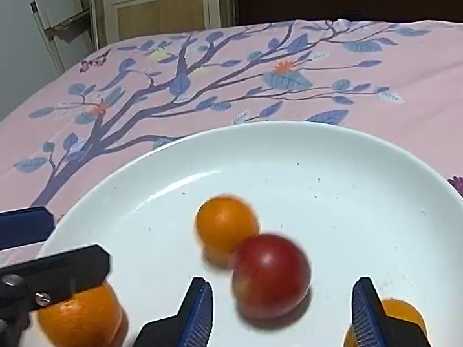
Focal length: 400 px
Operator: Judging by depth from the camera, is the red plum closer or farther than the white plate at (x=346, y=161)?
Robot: closer
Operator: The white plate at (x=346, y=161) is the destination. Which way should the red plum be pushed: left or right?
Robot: right
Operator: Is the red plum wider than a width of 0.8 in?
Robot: Yes
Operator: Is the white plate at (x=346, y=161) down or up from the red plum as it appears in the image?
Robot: up
